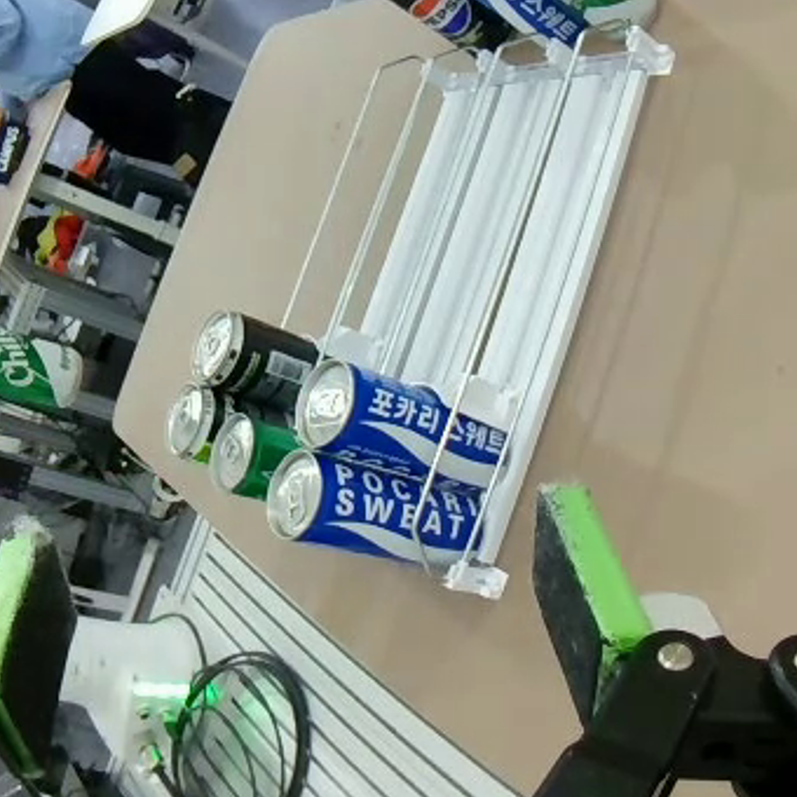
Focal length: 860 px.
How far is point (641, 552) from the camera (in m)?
0.441
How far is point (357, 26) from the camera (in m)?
0.920
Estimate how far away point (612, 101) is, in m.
0.565
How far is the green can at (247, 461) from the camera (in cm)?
54.8
